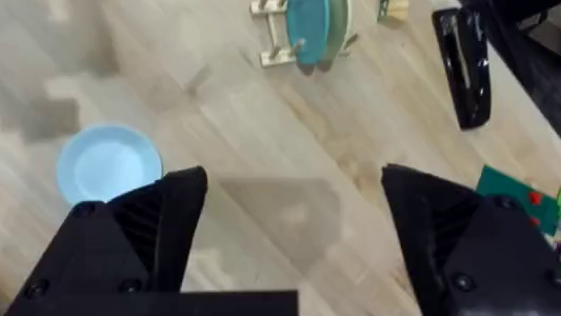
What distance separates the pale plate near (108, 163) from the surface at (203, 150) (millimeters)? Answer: 111mm.
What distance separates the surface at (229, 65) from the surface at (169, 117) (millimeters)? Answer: 102mm.
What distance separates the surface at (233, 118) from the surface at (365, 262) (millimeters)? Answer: 269mm.
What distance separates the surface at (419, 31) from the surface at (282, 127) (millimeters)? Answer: 256mm.
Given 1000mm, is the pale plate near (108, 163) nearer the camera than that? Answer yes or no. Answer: Yes.
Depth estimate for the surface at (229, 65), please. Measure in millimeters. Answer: 501mm.
